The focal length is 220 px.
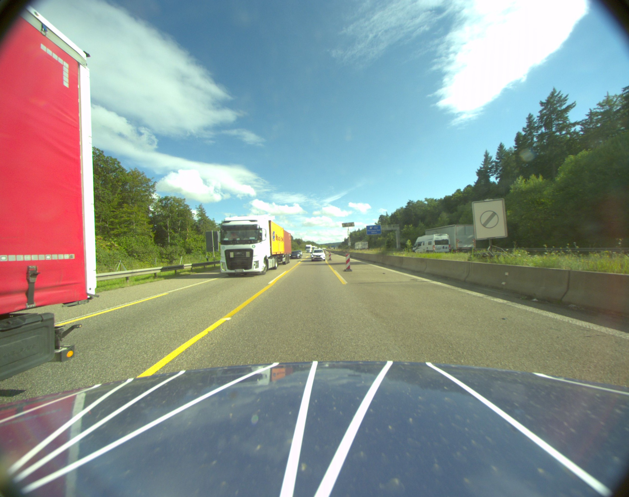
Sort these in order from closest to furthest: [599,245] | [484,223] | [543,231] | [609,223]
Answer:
[484,223], [599,245], [609,223], [543,231]

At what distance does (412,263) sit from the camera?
14.5 m

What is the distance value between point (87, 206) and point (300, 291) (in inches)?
269

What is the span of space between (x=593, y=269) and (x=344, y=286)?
6.91 m

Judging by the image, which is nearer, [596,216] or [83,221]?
[83,221]

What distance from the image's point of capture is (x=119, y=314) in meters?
6.29

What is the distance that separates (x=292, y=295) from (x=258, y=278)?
5766 millimetres

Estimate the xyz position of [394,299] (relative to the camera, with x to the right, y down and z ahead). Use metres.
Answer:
(2.50, 1.54, 7.04)

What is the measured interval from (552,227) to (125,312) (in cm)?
4110

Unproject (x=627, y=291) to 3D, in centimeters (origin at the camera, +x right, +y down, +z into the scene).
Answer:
(626, 81, 444)

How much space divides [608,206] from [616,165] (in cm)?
358

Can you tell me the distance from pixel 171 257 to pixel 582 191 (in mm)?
45298

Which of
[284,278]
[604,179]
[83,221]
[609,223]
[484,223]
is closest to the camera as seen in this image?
[83,221]

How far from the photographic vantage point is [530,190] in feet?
93.2

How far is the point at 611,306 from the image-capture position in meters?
4.63

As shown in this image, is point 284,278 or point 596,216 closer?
point 284,278

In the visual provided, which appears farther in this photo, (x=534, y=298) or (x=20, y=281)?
(x=534, y=298)

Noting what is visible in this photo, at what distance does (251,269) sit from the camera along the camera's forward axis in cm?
1305

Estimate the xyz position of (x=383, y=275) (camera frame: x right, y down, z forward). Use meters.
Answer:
(3.92, 1.42, 12.77)

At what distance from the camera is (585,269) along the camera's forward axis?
5.46m

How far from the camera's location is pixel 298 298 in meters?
7.73

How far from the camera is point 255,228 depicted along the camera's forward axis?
1326cm

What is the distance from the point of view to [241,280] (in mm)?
12708
